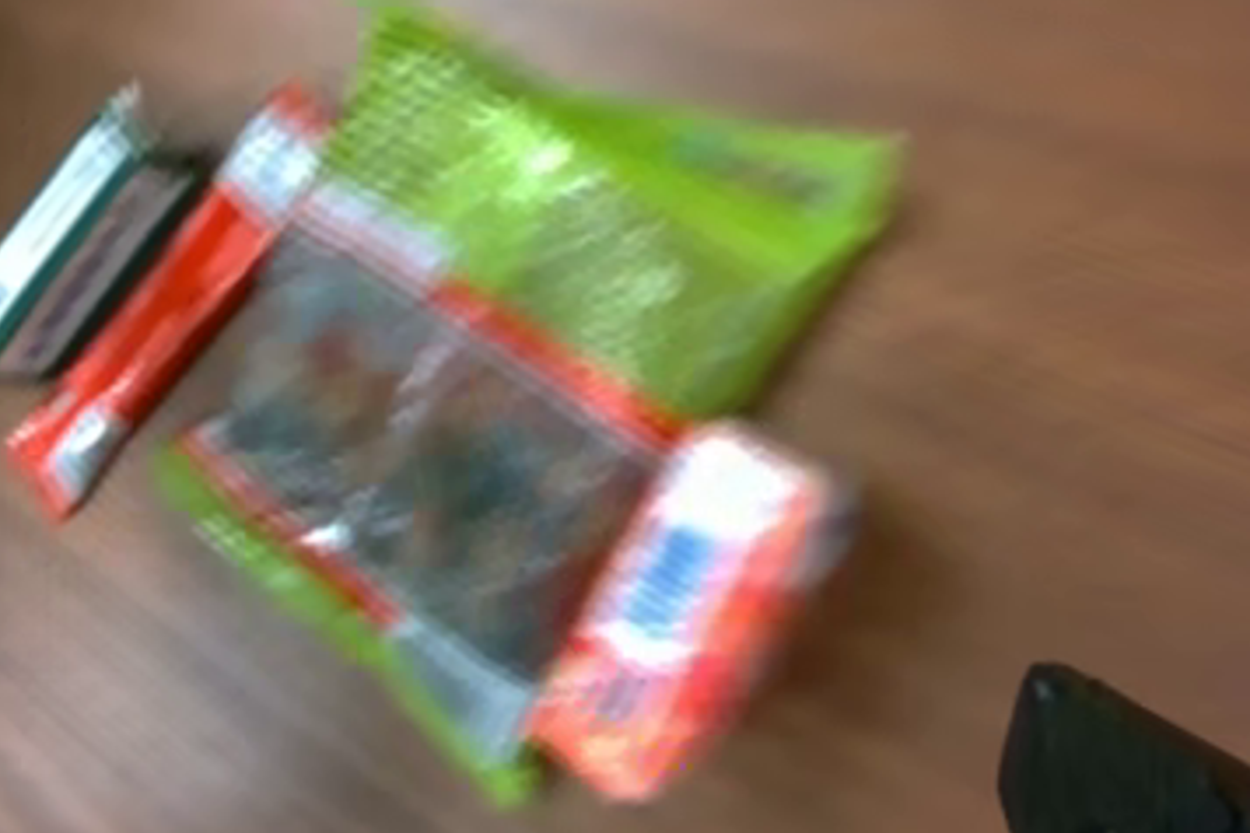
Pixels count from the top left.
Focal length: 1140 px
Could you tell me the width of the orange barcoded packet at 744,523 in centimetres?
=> 3.5 cm
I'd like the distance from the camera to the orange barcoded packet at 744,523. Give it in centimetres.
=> 21.2 cm
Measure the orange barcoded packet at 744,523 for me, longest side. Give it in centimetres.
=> 7.4 cm
